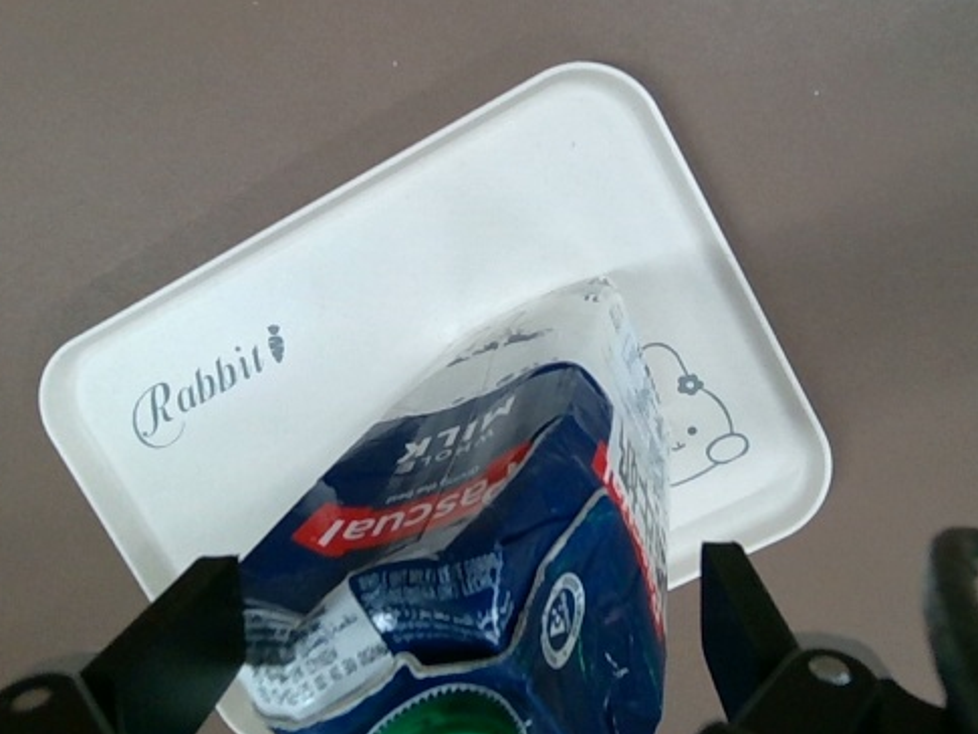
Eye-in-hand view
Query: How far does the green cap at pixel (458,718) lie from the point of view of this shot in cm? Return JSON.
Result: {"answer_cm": 11.9}
